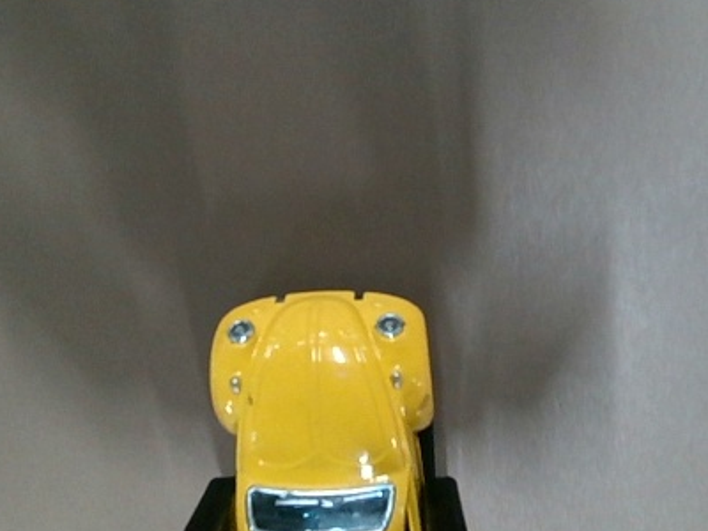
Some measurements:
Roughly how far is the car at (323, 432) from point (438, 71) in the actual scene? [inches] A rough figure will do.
approximately 3 inches
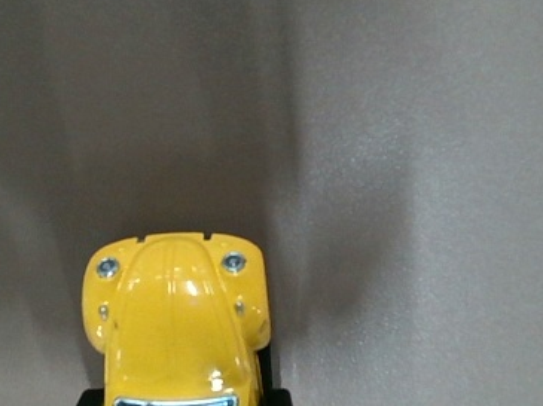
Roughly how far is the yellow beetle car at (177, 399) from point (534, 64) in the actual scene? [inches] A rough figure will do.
approximately 4 inches
